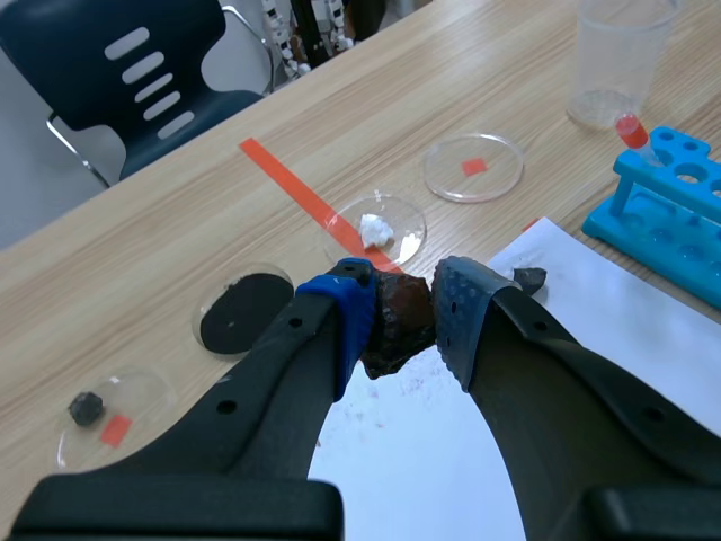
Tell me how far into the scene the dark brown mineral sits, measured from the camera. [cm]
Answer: 14 centimetres.
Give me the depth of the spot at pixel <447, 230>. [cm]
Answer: 38 centimetres.
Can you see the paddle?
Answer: No.
